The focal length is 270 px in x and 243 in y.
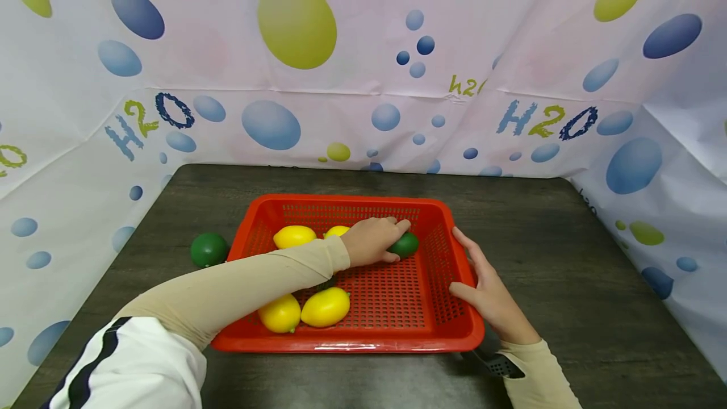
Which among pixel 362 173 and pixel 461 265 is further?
pixel 362 173

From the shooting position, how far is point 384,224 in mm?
422

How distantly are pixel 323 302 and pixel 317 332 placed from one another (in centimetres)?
4.8

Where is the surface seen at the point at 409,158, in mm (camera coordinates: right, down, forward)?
(107, -122, 642)

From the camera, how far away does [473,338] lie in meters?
0.337

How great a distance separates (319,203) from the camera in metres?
0.498

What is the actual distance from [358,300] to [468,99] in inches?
17.72

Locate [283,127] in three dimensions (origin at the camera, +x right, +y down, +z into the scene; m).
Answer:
(-0.174, -0.181, 0.572)

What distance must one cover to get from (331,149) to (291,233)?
24.3 cm

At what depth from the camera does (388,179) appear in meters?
0.680

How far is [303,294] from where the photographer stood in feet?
1.517

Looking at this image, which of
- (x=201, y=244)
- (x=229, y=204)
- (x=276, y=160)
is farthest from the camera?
(x=276, y=160)

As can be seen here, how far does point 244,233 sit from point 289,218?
0.335ft

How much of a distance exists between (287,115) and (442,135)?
331mm

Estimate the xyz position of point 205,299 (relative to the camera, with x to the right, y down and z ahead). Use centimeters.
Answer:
(-16.8, 11.2, 28.2)

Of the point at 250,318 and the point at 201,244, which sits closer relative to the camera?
the point at 250,318

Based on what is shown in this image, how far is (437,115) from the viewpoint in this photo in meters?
0.543

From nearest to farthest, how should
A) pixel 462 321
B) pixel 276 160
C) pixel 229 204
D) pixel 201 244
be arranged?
pixel 462 321
pixel 201 244
pixel 229 204
pixel 276 160

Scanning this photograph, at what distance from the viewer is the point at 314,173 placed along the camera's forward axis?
66.4cm

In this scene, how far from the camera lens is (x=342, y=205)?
50.6 centimetres

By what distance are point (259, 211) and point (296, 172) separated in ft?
0.770

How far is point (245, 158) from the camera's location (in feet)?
2.116

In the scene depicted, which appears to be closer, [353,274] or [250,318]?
[250,318]
